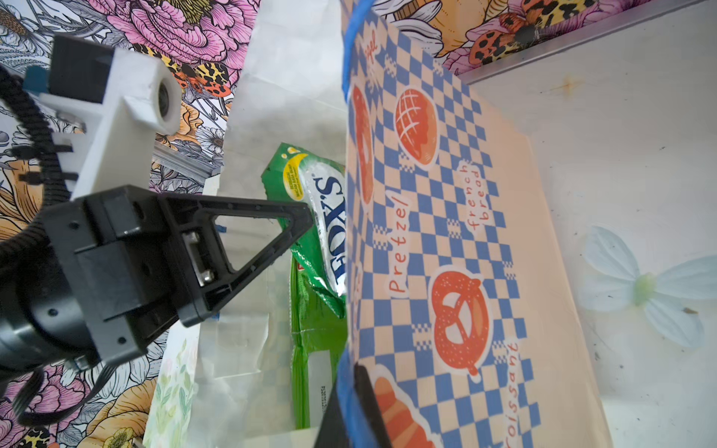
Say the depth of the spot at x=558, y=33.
35.3 cm
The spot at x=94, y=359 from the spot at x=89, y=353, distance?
0.4 cm
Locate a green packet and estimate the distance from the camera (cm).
x=324, y=232, 17.7 cm
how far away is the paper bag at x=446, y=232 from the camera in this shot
15.1 cm
